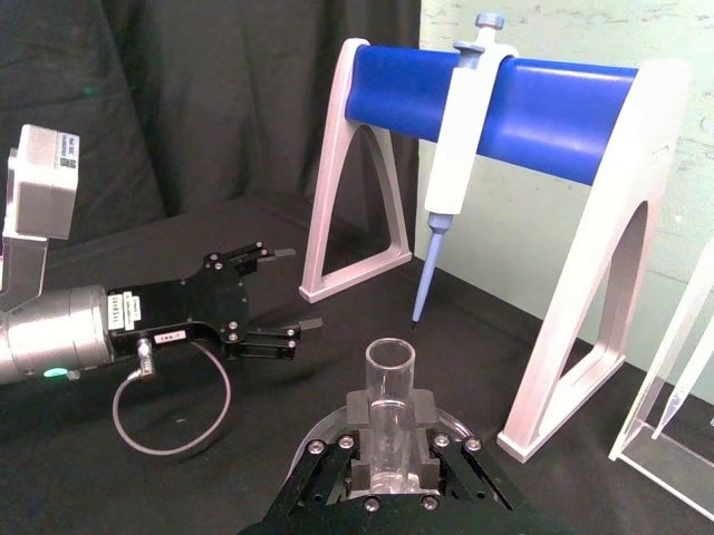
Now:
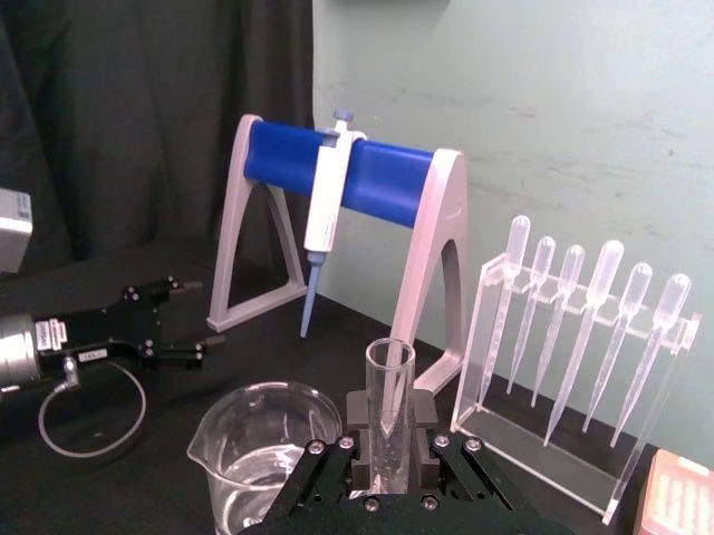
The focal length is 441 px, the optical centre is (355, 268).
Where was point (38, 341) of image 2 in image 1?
[109, 318]
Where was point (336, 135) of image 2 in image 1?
[479, 50]
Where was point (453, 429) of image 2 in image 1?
[615, 458]
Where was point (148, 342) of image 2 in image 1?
[232, 324]
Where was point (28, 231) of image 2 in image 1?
[73, 185]
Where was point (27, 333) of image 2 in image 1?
[96, 310]
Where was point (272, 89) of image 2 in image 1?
[374, 18]
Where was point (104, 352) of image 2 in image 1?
[182, 334]
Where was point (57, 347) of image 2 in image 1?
[130, 326]
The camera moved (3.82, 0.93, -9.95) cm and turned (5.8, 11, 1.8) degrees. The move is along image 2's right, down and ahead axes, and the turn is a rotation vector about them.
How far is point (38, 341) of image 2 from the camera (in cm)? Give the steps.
Same point in image 1: (109, 318)
Lens distortion: small
Without the rotation = (109, 318) rotated by (-5.8, -11, -1.8) degrees = (-21, 385)
Shift in x = -21 − 38 = -59 px
Pixels from centre = -21 − 355 = -376 px
Depth = (focal length × move right − pixels from centre × move ahead) ÷ shift = (441 × 3.82 − (-376) × (-9.95)) ÷ (-59) = (1684.62 − 3741.2) ÷ (-59) = -2056.58 ÷ (-59) = 34.9 cm
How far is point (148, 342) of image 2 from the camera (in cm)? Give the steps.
Same point in image 1: (232, 324)
Lens distortion: small
Without the rotation = (232, 324) rotated by (-5.8, -11, -1.8) degrees = (134, 382)
Shift in y = 382 − 342 = 40 px
Pixels from centre = 382 − 268 = 114 px
Depth = (focal length × move down − pixels from centre × move ahead) ÷ shift = (441 × 0.93 − 114 × (-9.95)) ÷ 40 = (410.13 − (-1134.3)) ÷ 40 = 1544.43 ÷ 40 = 38.6 cm
